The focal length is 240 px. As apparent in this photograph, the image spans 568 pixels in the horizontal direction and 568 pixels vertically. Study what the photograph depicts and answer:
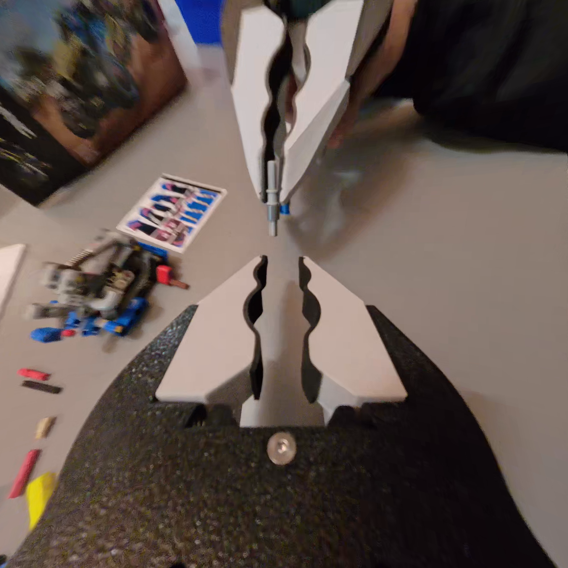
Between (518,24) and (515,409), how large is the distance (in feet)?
0.78

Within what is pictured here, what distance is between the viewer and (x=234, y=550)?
0.04m

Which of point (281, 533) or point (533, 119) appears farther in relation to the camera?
point (533, 119)

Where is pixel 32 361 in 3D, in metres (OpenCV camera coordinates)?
(-0.195, 0.060, 0.185)

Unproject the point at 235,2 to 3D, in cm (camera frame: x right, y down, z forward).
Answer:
(-2.7, -15.6, 13.2)

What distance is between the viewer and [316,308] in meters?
0.10

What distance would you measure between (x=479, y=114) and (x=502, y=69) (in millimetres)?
28

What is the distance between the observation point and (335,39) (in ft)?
0.39

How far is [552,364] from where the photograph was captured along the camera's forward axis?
13.5 cm

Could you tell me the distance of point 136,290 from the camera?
7.34 inches

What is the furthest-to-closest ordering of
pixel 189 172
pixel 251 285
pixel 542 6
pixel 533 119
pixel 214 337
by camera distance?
pixel 189 172 → pixel 533 119 → pixel 542 6 → pixel 251 285 → pixel 214 337

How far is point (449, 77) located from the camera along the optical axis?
0.18 m

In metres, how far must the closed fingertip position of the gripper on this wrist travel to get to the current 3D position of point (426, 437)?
0.11

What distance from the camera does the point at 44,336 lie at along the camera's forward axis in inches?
5.71

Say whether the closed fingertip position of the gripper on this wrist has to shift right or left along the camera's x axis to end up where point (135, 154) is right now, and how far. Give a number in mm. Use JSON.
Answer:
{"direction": "left", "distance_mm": 181}

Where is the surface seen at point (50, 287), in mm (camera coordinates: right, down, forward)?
(-144, 2, 147)

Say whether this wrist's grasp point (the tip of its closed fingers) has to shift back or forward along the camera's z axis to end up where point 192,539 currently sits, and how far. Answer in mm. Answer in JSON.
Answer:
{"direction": "back", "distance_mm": 114}

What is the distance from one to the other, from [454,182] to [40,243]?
15.68 inches

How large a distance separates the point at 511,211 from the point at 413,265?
0.293 ft

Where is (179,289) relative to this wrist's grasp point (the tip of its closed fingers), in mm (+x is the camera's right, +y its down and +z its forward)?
(-86, 19, 43)

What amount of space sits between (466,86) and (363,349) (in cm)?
22.9

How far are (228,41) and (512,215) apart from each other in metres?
0.22

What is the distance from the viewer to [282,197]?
12.7 cm

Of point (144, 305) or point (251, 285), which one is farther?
point (144, 305)

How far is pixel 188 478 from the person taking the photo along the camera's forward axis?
4.5 cm

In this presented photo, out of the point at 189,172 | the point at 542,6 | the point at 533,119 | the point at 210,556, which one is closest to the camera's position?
the point at 210,556
